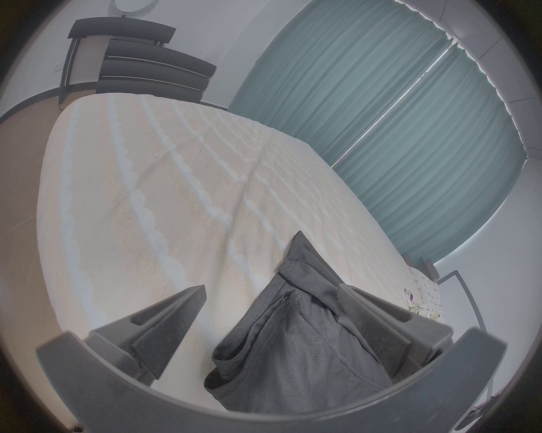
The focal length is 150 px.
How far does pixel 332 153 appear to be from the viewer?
1386 millimetres

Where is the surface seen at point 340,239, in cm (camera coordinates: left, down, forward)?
(-18.7, 6.0, 36.3)

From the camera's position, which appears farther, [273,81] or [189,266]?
[273,81]

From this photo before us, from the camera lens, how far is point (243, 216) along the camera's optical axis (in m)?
0.202

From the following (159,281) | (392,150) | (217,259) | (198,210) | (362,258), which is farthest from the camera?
(392,150)

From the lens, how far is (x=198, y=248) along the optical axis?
0.448ft

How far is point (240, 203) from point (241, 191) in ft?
0.082

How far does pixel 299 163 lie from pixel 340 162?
3.485 feet

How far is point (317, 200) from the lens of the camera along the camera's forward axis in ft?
1.395

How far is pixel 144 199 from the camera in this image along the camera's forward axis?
126 millimetres

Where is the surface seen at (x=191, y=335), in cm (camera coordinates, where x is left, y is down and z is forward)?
(6.0, 9.2, 8.6)

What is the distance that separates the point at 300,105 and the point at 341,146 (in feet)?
2.103

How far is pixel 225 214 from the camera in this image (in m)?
0.184

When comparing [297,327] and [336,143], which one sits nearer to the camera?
[297,327]

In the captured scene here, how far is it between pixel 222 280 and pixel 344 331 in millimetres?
191

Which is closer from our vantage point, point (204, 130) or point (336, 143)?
point (204, 130)

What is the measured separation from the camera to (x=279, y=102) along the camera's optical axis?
143.9cm

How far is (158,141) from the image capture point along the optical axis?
0.184m

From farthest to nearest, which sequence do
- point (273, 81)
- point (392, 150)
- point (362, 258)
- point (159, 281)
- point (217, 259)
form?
1. point (273, 81)
2. point (392, 150)
3. point (362, 258)
4. point (217, 259)
5. point (159, 281)

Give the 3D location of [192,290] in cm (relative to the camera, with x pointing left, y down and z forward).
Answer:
(4.8, 4.6, 8.0)

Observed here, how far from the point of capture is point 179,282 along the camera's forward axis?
10.7 cm

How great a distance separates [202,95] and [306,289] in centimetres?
207.8

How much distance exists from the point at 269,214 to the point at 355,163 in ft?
4.772
